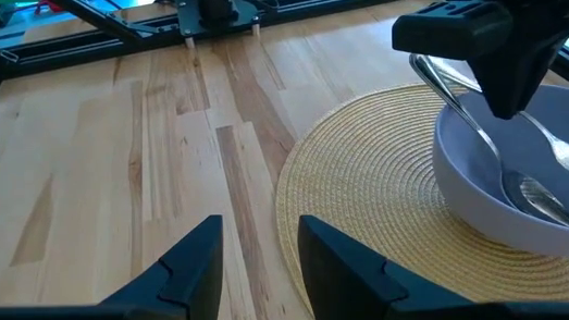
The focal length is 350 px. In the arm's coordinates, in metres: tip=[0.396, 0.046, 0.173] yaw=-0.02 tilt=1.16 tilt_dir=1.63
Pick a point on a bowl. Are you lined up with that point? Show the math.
Bowl: at (486, 207)
Where the gripper would land if lowered vertically: below the picture
Error right in the picture ≈ 0.136 m
Error up in the picture ≈ 0.080 m
Picture right, in the arm's axes = (cos(yaw), sin(yaw)) = (cos(-0.02), sin(-0.02)) = (1.000, -0.020)
Picture up, in the arm's axes = (-sin(yaw), cos(yaw)) = (0.020, 1.000)
Move = error right × picture right + error up × picture up = 0.136 × (1.000, -0.020) + 0.080 × (0.020, 1.000) = (0.138, 0.077) m
New position = tip + move = (0.396, 0.046) + (0.138, 0.077) = (0.534, 0.123) m
Length of the move = √(0.138² + 0.077²) = 0.158 m
Lined up (within 0.02 m)? 0.158 ≥ 0.02, so no
